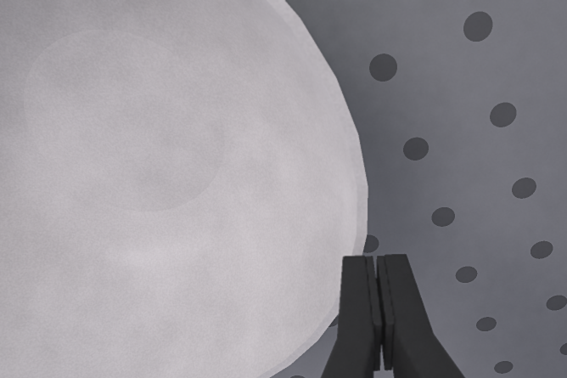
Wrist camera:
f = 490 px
**State the distance between the gripper fingertips and the bowl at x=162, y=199.**
roughly 10.9 cm

**State the distance between the gripper fingertips and the spot at x=440, y=149.**
roughly 8.1 cm

**State the distance between the gripper fingertips and the spot at x=215, y=155.**
roughly 9.1 cm

